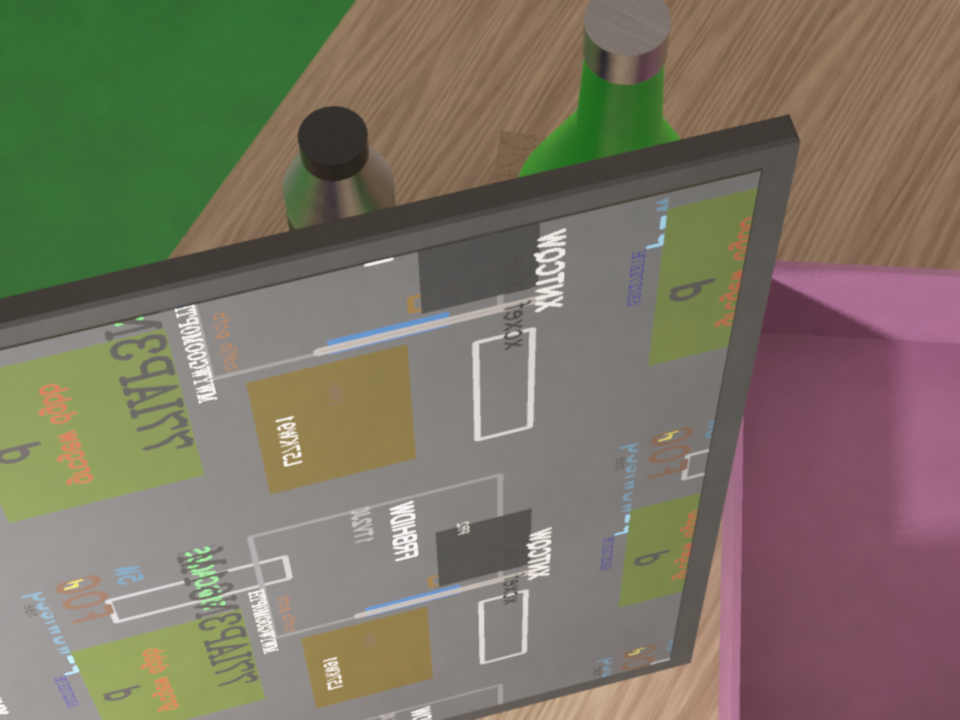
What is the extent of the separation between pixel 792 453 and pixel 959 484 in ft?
0.25

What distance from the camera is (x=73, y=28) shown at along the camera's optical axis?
78.74 inches

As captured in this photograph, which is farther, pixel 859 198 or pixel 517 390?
pixel 859 198

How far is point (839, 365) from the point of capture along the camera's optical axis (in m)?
1.05

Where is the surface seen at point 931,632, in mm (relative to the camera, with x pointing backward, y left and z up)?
(-986, -197, -119)

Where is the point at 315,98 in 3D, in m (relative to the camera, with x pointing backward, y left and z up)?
(-1.126, 0.082, 0.130)

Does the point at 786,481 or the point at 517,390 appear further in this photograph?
the point at 786,481

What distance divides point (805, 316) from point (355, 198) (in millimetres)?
220

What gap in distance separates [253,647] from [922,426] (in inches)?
17.14

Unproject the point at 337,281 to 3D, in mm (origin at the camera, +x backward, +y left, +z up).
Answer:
(-521, 33, 18)

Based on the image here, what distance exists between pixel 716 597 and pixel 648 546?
0.29 m

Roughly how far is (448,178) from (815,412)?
0.702 feet

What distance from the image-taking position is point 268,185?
1102mm

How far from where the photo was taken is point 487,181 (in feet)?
3.62

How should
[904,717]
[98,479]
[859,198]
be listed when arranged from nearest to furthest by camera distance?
[98,479], [904,717], [859,198]

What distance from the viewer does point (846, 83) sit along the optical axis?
3.699 feet

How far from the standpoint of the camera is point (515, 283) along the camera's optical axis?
544mm

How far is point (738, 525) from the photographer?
0.94 metres

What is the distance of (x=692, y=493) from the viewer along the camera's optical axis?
0.69 meters

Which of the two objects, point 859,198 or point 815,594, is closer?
point 815,594

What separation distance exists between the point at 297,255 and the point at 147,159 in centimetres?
145.3

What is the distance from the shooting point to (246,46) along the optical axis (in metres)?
1.99

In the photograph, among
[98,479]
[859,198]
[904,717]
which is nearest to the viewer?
[98,479]
